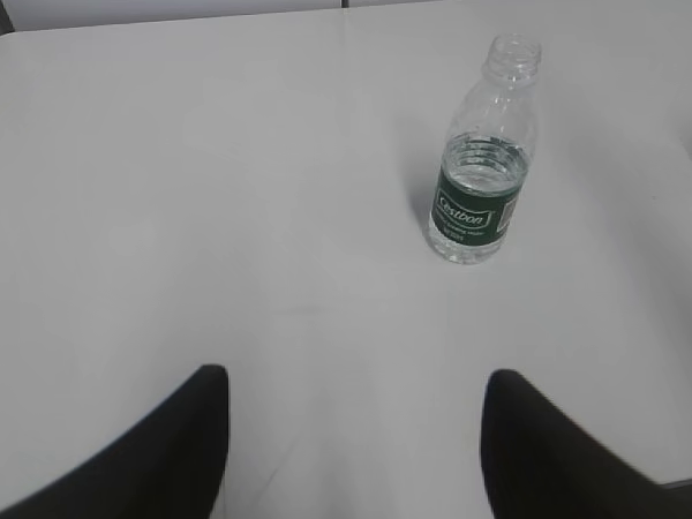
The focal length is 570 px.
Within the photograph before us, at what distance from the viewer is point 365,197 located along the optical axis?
18.92 inches

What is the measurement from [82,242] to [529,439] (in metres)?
0.430

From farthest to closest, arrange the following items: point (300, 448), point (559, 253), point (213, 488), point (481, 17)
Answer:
point (481, 17)
point (559, 253)
point (300, 448)
point (213, 488)

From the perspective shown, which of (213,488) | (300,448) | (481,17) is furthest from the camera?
(481,17)

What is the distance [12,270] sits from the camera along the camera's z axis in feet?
1.423

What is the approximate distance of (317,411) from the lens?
1.197 ft

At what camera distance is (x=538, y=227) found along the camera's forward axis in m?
0.459

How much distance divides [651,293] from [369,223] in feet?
0.710

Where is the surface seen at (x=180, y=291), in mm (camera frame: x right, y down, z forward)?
(-122, 23, 422)

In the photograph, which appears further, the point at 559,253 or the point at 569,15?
the point at 569,15

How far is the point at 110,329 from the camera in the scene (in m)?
0.402

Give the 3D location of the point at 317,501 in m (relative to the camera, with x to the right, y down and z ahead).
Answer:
(-0.016, 0.139, 0.333)

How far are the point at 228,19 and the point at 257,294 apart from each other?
0.393 metres

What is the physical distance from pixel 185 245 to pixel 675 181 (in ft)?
1.369

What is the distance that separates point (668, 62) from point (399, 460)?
0.519m

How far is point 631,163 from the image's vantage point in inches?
19.89

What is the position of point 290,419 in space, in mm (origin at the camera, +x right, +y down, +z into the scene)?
(-35, 101, 362)

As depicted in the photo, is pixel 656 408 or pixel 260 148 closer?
pixel 656 408

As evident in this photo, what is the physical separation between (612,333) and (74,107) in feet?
1.696

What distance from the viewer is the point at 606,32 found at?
0.637m

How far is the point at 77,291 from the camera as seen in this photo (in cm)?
42.3

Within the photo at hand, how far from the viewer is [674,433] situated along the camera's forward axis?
0.356 m

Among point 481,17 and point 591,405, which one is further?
point 481,17
